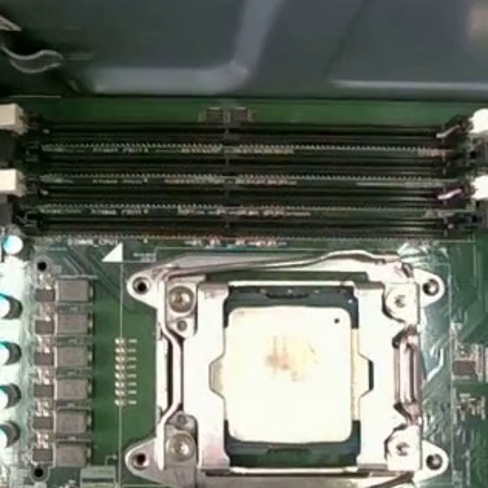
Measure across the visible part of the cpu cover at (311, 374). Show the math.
Real size ~ 8.3 cm
Opposite edges: (156, 377), (420, 372)
Size in pixels = sqrt((420 - 156)**2 + (377 - 372)**2) = 264 px
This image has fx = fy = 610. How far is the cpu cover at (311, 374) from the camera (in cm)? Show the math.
Depth = focal length * real size / size in pixels = 610 * 8.3 / 264 = 19.2 cm
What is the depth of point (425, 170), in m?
0.197
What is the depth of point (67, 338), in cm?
19.5
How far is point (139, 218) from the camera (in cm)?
19.7
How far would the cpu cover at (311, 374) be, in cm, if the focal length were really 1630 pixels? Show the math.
Depth = focal length * real size / size in pixels = 1630 * 8.3 / 264 = 51.2 cm
